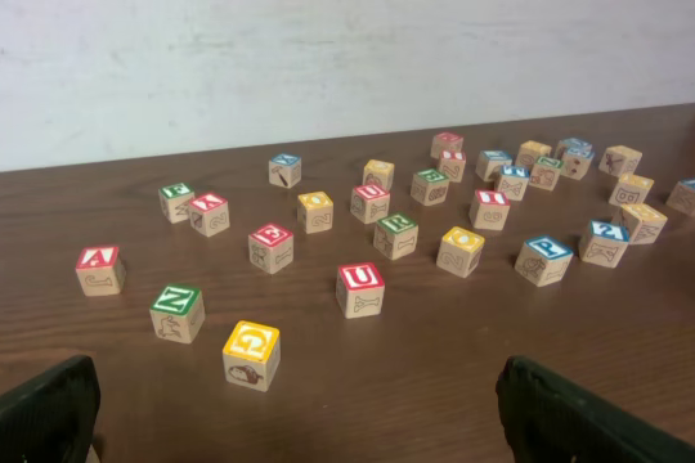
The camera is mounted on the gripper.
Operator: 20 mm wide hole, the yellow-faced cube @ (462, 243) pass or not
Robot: Nope.
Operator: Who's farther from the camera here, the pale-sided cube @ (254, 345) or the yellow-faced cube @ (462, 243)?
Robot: The yellow-faced cube.
